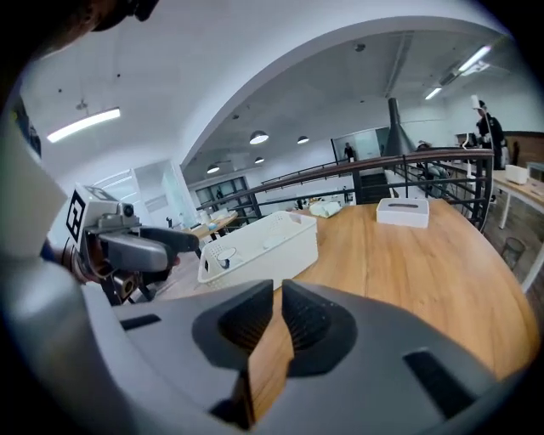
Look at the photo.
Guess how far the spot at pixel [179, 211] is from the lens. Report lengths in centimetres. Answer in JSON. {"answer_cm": 325.6}
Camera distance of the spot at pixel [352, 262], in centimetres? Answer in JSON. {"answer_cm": 34.7}
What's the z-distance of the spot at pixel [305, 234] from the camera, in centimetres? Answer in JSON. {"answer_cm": 35.2}
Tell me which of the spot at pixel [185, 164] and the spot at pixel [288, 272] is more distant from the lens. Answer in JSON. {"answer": "spot at pixel [185, 164]"}
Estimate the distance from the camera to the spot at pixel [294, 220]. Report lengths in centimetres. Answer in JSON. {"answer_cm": 48.7}
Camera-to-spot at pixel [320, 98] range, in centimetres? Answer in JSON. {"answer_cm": 324.8}
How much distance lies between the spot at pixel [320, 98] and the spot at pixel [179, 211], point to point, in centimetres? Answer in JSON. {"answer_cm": 571.8}
